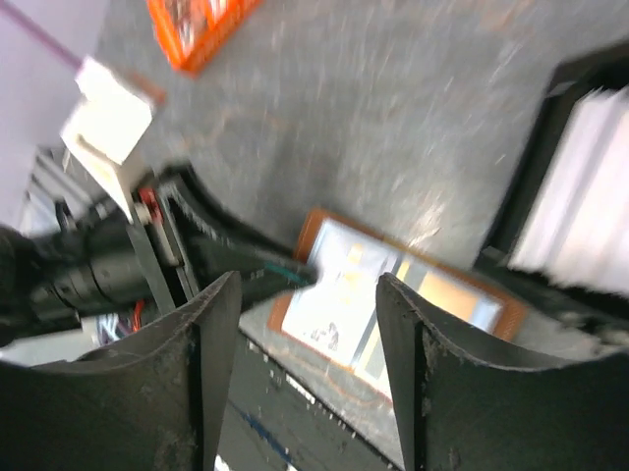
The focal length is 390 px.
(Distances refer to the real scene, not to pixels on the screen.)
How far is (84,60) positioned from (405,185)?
0.492 metres

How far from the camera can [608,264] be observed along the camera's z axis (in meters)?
0.166

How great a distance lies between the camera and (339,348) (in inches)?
11.43

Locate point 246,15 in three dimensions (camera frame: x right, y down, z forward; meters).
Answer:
(-0.062, -0.207, 0.356)

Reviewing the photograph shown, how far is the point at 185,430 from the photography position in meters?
0.086

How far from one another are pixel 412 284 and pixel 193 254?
5.88 inches

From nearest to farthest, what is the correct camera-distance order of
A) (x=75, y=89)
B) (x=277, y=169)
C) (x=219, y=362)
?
1. (x=219, y=362)
2. (x=277, y=169)
3. (x=75, y=89)

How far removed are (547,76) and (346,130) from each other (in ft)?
0.445

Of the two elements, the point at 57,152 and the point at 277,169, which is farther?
the point at 57,152

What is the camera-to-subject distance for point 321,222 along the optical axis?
301mm

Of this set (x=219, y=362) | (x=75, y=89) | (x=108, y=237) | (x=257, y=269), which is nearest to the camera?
(x=219, y=362)

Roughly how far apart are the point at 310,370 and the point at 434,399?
0.240 m

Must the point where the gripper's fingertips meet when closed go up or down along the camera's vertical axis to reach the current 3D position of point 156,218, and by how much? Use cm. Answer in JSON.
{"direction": "up", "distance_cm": 2.9}

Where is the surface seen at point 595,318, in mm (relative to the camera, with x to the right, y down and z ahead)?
(114, 33, 153)

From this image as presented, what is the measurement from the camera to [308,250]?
0.993 feet

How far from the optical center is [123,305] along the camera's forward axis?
25.3 cm

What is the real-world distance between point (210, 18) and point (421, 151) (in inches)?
9.21

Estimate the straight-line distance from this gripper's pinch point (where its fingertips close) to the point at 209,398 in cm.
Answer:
5.7

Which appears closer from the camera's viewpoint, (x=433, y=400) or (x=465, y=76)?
(x=433, y=400)

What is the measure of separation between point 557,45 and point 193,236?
0.248 m

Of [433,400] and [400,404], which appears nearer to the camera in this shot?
[433,400]

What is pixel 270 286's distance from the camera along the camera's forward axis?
0.899 feet

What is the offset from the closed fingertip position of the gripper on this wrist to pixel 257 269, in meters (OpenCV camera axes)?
(-0.036, 0.005, 0.116)

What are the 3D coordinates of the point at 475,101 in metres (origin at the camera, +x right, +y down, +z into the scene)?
(0.106, -0.089, 0.250)

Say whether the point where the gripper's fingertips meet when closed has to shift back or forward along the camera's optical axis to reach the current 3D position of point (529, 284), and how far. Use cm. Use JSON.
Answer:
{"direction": "forward", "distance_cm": 2.9}

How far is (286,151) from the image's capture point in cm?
33.0

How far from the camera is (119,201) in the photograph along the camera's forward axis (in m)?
0.217
